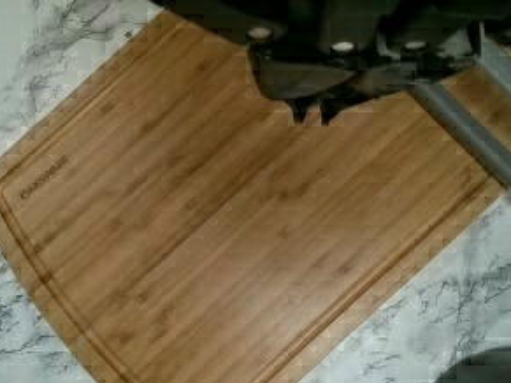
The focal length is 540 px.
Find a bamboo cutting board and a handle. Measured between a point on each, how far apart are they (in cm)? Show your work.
Bamboo cutting board: at (208, 245), depth ≈ 42.3 cm
Handle: at (503, 153), depth ≈ 39.1 cm
Gap in the image plane ≈ 22.3 cm
Depth gap = 42.3 − 39.1 = 3.2 cm
Total distance = √(gap in the image plane² + depth gap²) = √(22.3² + 3.2²) = 22.5 cm
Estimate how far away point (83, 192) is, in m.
0.44
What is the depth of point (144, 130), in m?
0.44
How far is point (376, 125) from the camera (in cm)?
42.2
